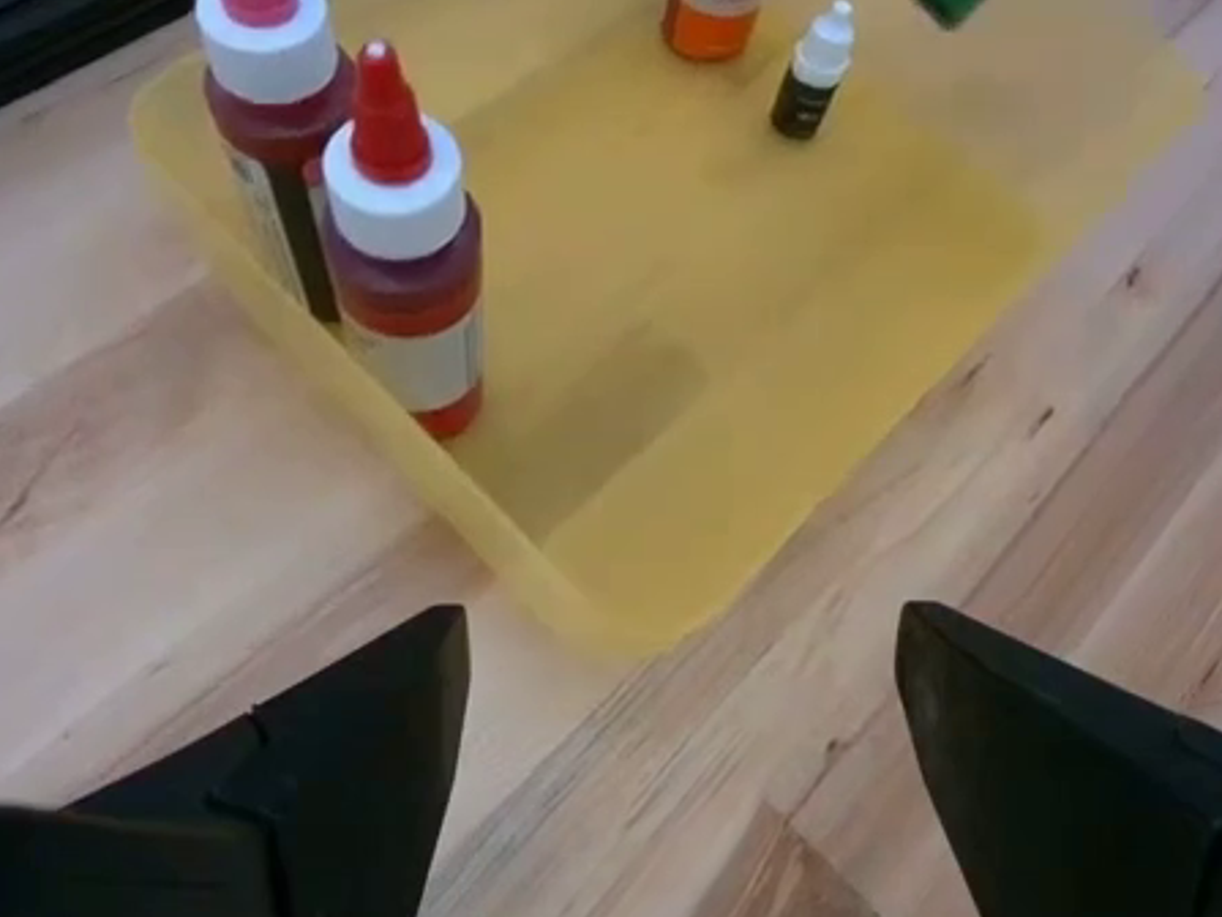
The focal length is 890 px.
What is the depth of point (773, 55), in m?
0.335
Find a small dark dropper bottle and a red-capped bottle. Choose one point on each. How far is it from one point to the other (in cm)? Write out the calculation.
Small dark dropper bottle: at (825, 50), depth ≈ 29.0 cm
Red-capped bottle: at (405, 216), depth ≈ 16.6 cm
Gap in the image plane ≈ 14.5 cm
Depth gap = 29.0 - 16.6 = 12.4 cm
Total distance = sqrt(gap in the image plane^2 + depth gap^2) = sqrt(14.5^2 + 12.4^2) = 19.1 cm
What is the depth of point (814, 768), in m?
0.234
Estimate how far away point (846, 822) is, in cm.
23.0
